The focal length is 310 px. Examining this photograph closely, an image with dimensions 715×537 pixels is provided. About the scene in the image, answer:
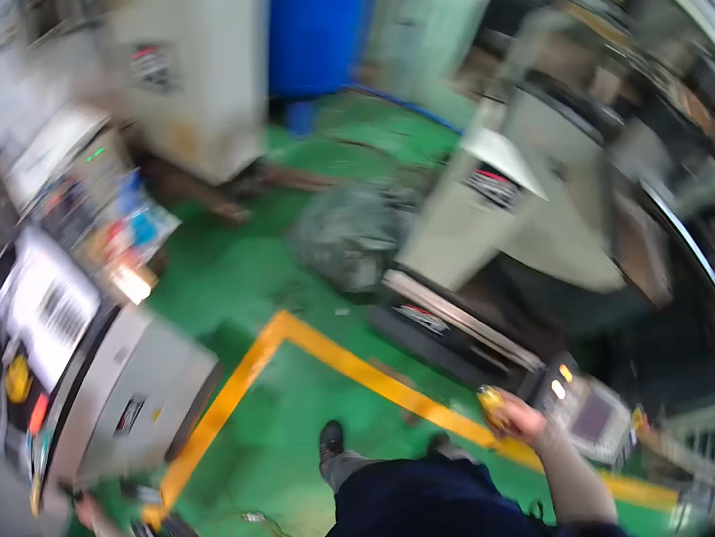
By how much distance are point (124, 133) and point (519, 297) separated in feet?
6.64

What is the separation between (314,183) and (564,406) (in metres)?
1.52

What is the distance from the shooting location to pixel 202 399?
46.95 inches

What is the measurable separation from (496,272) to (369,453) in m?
1.04

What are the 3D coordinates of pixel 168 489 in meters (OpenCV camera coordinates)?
(-1.012, 1.168, 1.057)

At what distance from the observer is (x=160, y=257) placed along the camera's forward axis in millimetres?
1382

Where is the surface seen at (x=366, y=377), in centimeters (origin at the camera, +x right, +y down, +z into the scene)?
(4.5, 55.9, 149.7)

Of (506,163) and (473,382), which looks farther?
(473,382)

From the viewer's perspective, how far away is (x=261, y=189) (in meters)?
1.74

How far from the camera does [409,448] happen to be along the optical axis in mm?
1348

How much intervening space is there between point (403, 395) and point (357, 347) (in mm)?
362

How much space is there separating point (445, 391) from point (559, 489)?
1.18 m

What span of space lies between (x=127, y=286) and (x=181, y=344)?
517 mm

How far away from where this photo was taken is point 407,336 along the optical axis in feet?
4.79

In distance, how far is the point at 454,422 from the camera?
1.35 metres

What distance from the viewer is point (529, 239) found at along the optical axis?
2.428ft

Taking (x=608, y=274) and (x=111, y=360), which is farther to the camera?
(x=608, y=274)

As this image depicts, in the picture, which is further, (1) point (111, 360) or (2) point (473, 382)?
(2) point (473, 382)

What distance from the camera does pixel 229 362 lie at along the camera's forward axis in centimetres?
136.9

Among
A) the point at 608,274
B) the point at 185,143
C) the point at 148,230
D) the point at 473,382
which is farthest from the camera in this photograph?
the point at 473,382

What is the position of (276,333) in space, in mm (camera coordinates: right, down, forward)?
(-420, 336, 1513)

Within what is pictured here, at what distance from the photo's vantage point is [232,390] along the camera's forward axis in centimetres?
134.8

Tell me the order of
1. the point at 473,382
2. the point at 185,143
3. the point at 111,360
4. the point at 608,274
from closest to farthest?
the point at 111,360
the point at 608,274
the point at 185,143
the point at 473,382
